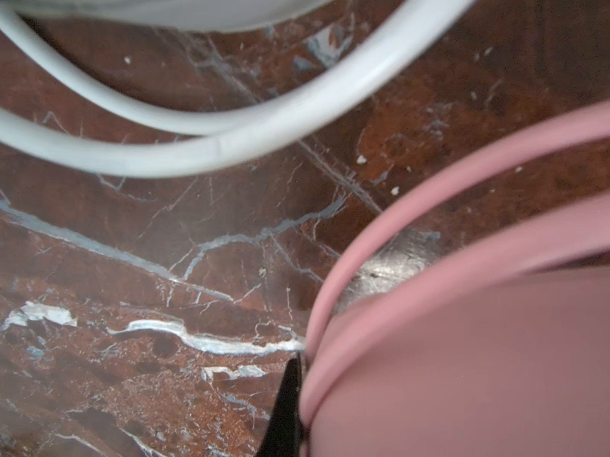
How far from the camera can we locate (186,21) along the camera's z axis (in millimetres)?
78

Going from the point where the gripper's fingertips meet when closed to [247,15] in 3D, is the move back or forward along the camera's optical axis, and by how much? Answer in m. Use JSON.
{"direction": "back", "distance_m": 0.019}

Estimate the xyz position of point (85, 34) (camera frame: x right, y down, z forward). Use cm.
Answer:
(-7.2, -6.0, 8.4)

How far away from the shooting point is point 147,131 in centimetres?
9.3

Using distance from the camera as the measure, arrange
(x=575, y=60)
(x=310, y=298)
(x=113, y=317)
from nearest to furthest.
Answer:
(x=575, y=60) < (x=310, y=298) < (x=113, y=317)

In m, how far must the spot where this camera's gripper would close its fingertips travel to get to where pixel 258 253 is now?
0.05

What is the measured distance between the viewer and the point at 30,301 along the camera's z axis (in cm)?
13.7

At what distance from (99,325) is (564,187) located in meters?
0.21

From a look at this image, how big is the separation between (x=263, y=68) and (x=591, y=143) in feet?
0.33

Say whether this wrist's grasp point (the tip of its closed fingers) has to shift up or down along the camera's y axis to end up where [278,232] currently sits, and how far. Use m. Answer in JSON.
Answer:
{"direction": "up", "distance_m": 0.049}

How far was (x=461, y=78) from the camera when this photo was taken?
2.92 inches

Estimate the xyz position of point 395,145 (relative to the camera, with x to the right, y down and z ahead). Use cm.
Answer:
(2.9, -2.5, 8.3)

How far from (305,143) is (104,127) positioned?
0.07 meters

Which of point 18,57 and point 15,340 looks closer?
point 18,57

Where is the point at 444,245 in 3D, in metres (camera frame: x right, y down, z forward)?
(0.051, 0.006, 0.093)

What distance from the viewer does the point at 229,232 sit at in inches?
4.09

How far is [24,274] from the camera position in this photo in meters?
0.13

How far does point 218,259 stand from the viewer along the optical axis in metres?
0.11

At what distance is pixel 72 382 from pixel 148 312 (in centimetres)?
9.0

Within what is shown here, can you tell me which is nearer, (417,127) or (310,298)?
(417,127)

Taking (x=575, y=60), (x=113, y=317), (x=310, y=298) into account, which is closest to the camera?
(x=575, y=60)

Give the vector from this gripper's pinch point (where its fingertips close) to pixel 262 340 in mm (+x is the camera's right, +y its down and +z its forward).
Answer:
(-19, 0, 30)

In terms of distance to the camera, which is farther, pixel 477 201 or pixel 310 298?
pixel 310 298

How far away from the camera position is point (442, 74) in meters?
0.07

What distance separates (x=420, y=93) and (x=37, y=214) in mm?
162

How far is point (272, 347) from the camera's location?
0.410ft

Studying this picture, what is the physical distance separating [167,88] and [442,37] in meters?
0.09
